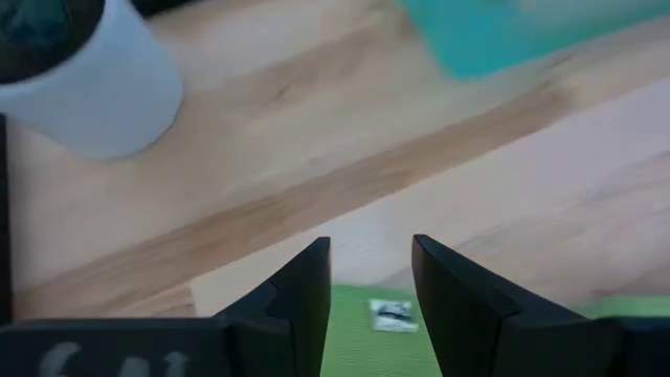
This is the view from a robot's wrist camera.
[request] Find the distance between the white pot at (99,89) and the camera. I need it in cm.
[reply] It's about 17.8cm away.
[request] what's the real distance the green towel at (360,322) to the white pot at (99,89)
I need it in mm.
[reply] approx 183mm
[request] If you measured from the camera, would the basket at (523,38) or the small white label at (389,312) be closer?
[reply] It's the small white label.
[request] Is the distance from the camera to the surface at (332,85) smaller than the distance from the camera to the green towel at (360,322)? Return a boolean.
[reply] False
